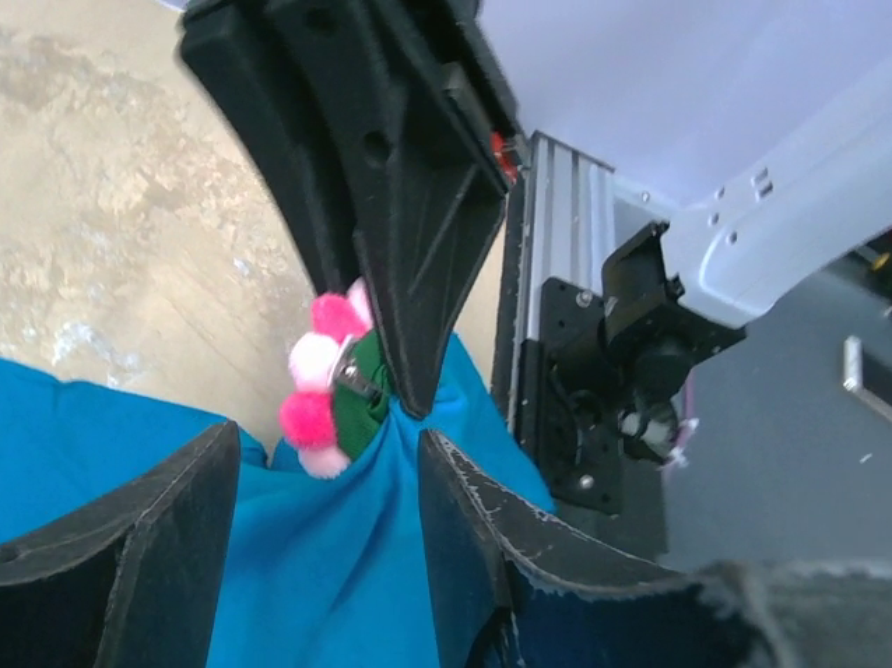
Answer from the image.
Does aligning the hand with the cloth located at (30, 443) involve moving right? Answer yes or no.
No
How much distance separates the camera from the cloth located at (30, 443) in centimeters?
Around 33.0 centimeters.
